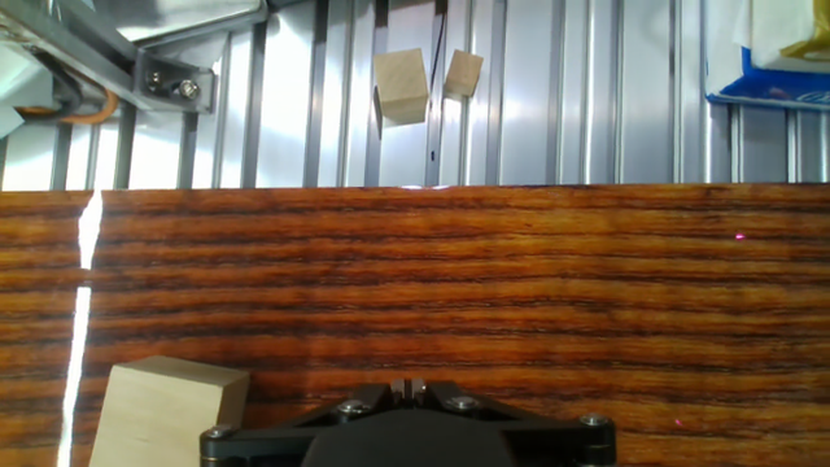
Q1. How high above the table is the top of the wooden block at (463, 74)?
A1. 21 millimeters

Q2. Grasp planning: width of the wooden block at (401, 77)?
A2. 30 millimeters

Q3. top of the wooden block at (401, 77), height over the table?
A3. 31 millimeters

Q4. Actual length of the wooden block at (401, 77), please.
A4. 46 millimeters

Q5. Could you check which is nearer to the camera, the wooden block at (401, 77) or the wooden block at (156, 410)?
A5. the wooden block at (156, 410)

